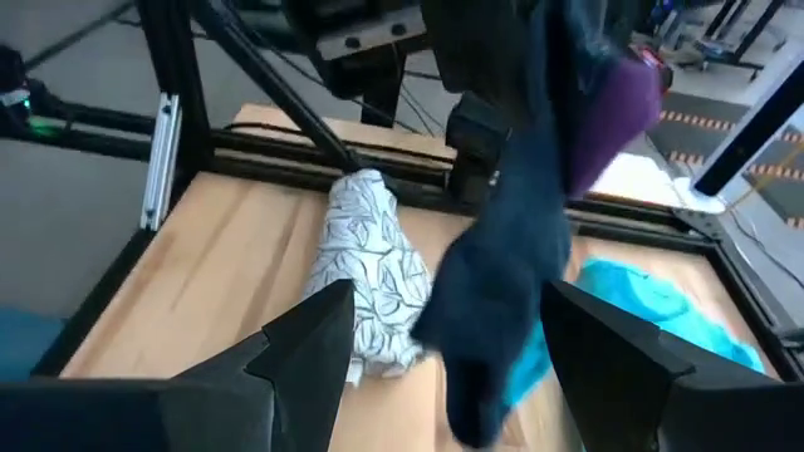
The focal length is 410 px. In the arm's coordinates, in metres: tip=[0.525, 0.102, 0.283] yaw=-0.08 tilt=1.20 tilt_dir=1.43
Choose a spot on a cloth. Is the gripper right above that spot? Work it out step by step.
Cloth: at (367, 252)
Going straight down, the gripper lands at: (446, 296)
Offset right in the image ≈ -0.018 m
Offset up in the image ≈ 0.236 m
Image right, in the arm's axes = (cos(yaw), sin(yaw)) = (cos(-0.08), sin(-0.08)) = (0.997, -0.080)
Image up, in the arm's axes = (-sin(yaw), cos(yaw)) = (0.080, 0.997)
Move = offset right × image right + offset up × image up = -0.018 × (0.997, -0.080) + 0.236 × (0.080, 0.997) = (0.001, 0.237) m
Target = tip + move = (0.525, 0.102) + (0.001, 0.237) = (0.526, 0.339) m
Length of the move = √(0.001² + 0.237²) = 0.237 m
Lined up (within 0.02 m)? 0.237 ≥ 0.02, so no
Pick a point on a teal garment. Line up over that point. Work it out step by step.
Teal garment: at (616, 281)
Going straight down, the gripper lands at: (446, 296)
Offset right in the image ≈ 0.241 m
Offset up in the image ≈ 0.207 m
Image right, in the arm's axes = (cos(yaw), sin(yaw)) = (cos(-0.08), sin(-0.08)) = (0.997, -0.080)
Image up, in the arm's axes = (-sin(yaw), cos(yaw)) = (0.080, 0.997)
Move = offset right × image right + offset up × image up = 0.241 × (0.997, -0.080) + 0.207 × (0.080, 0.997) = (0.257, 0.187) m
Target = tip + move = (0.525, 0.102) + (0.257, 0.187) = (0.782, 0.289) m
Length of the move = √(0.257² + 0.187²) = 0.318 m
Already lined up (within 0.02 m)? 0.318 ≥ 0.02, so no
